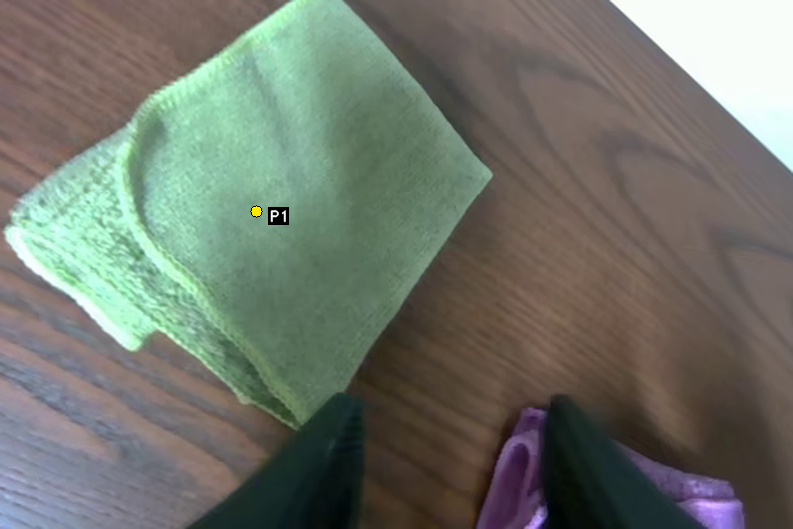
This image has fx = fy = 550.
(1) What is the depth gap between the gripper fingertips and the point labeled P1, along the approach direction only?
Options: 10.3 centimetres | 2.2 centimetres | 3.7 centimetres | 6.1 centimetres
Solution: 10.3 centimetres
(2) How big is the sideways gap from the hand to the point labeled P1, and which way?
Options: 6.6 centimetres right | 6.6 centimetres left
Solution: 6.6 centimetres left
